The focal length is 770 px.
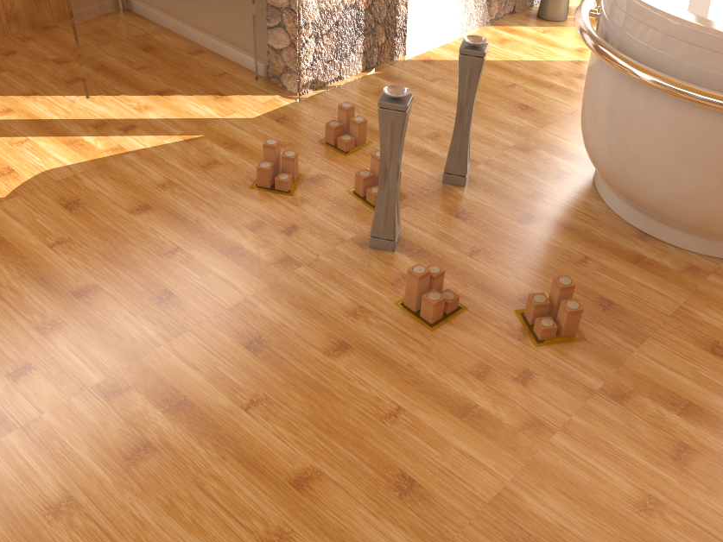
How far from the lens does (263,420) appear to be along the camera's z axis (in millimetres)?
1697

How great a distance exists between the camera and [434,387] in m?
1.80

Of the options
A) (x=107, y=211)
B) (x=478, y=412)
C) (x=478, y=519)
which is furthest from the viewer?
(x=107, y=211)

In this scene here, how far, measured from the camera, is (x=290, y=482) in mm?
1573

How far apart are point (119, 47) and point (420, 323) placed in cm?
202

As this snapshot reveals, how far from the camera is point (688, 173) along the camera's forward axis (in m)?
2.02

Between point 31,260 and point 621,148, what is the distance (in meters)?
1.66

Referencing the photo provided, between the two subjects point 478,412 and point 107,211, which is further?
point 107,211

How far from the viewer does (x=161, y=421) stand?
168 centimetres

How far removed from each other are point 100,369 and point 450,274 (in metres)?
0.95

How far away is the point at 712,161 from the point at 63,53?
8.23ft

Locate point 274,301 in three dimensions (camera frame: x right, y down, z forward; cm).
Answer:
(-23, 8, 201)

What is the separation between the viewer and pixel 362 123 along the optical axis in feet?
8.65

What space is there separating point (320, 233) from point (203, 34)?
1.44 metres

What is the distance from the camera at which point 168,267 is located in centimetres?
211

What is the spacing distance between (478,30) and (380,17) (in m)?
0.73

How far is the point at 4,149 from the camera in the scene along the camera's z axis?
8.37ft

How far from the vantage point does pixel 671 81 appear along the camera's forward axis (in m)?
1.85

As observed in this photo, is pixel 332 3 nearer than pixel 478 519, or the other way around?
pixel 478 519

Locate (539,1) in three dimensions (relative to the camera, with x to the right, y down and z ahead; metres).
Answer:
(0.90, -1.37, 3.88)

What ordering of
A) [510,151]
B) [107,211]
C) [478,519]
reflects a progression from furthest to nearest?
[510,151] > [107,211] > [478,519]

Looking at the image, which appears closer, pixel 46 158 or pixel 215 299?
pixel 215 299

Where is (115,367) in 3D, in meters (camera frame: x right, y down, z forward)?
(-0.58, 0.23, 1.81)
